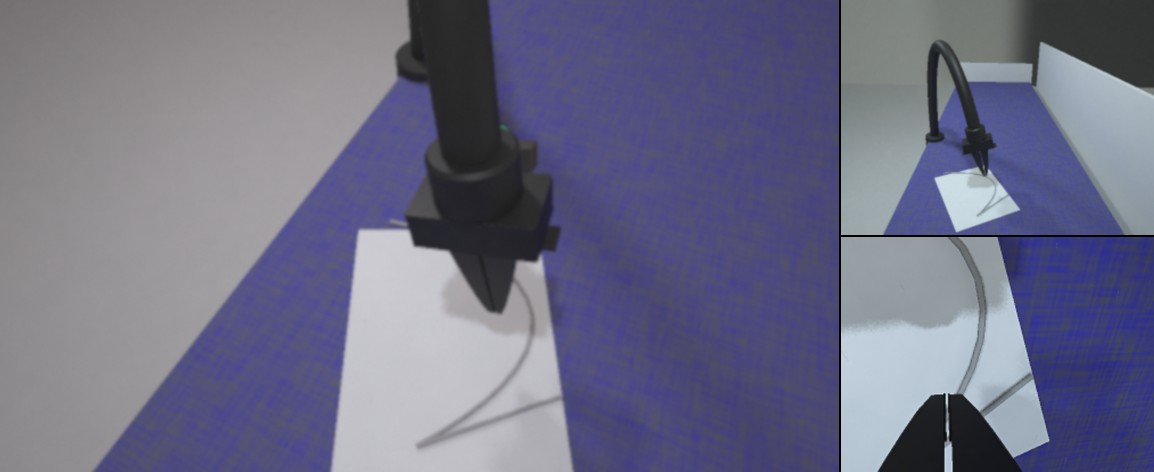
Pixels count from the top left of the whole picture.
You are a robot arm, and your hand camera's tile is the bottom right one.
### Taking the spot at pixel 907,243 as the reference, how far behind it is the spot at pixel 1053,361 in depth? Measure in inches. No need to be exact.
3 in

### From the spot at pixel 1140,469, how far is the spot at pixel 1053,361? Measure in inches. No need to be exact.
7 in

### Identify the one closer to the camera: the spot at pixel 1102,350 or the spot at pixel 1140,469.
the spot at pixel 1102,350

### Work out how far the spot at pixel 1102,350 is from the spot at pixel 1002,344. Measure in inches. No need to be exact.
3 in

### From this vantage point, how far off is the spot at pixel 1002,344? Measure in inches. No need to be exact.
8 in

